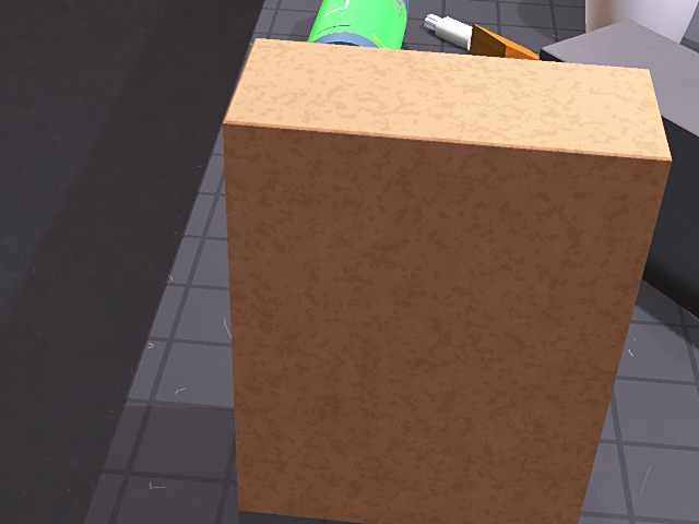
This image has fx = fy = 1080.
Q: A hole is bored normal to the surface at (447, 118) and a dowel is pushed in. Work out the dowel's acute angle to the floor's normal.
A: about 0 degrees
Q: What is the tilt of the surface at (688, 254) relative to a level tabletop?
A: about 90 degrees
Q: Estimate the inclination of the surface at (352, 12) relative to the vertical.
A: about 88 degrees
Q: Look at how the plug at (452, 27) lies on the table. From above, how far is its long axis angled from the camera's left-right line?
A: about 44 degrees
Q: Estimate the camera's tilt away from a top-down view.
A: about 52 degrees
